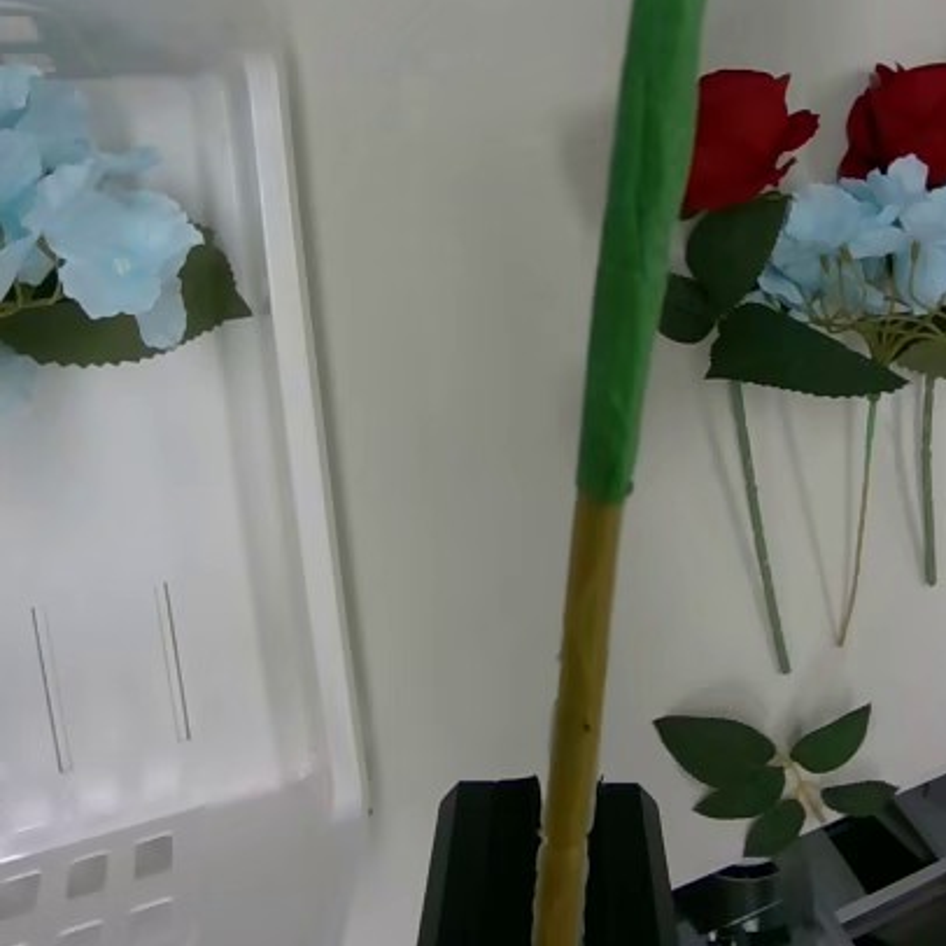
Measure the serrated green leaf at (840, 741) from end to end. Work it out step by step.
True size ~ 4.6 cm
Endpoints: (797, 763), (868, 728)
Apparent size = sqrt((868 - 797)**2 + (763 - 728)**2) = 79 px
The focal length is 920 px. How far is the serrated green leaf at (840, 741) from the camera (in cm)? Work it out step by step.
Depth = focal length * true size / apparent size = 920 * 4.6 / 79 = 53.6 cm
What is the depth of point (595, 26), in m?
0.446
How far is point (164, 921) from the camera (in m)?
0.347
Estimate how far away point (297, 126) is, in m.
0.400
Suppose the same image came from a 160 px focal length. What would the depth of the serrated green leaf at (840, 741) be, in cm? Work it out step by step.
Depth = focal length * true size / apparent size = 160 * 4.6 / 79 = 9.3 cm
